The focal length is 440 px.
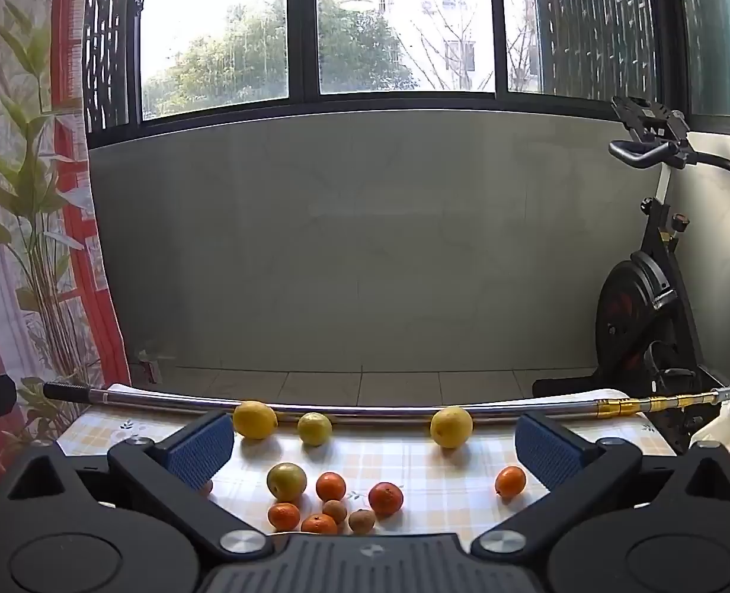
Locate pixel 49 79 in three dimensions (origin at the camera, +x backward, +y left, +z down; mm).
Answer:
(-767, 760, -527)

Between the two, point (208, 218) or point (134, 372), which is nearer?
point (208, 218)

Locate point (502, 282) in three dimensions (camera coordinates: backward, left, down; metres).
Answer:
(-1.557, -0.498, -0.051)

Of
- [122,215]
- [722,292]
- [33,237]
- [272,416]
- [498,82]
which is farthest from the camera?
[122,215]

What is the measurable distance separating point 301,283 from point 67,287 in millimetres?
875

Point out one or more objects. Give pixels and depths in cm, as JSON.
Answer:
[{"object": "scattered fruits", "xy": [331, 487], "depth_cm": 47.1}, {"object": "metal rod", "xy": [375, 411], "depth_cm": 61.9}]

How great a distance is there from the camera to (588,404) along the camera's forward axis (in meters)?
0.59

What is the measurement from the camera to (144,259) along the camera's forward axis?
1647mm

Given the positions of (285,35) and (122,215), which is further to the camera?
(122,215)

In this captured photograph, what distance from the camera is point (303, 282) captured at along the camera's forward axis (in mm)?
1628

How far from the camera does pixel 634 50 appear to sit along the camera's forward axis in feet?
4.54

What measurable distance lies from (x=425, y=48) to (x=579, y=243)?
91.4cm

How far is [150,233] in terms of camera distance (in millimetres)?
1611

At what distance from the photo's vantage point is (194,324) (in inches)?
67.84

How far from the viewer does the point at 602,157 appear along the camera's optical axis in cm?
136.5

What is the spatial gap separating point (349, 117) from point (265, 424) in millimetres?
1143

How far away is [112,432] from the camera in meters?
0.60

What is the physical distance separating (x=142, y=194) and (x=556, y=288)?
1.63 meters
